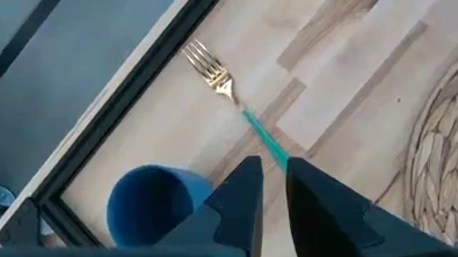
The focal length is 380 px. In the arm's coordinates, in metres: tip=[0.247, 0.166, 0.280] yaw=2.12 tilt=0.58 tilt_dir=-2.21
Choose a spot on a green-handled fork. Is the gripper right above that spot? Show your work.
Green-handled fork: at (232, 96)
Spot straight below the gripper: (323, 181)
Offset right in the image ≈ -0.093 m
Offset up in the image ≈ 0.090 m
Image right, in the arm's axes = (cos(yaw), sin(yaw)) = (cos(2.12), sin(2.12)) = (-0.522, 0.853)
Image up, in the arm's axes = (-sin(yaw), cos(yaw)) = (-0.853, -0.522)
Move = offset right · image right + offset up · image up = -0.093 · (-0.522, 0.853) + 0.090 · (-0.853, -0.522) = (-0.028, -0.126) m
New position = tip + move = (0.247, 0.166) + (-0.028, -0.126) = (0.219, 0.040) m
Length of the move = √((-0.028)² + (-0.126)²) = 0.129 m
Lined up (within 0.02 m)? 0.129 ≥ 0.02, so no
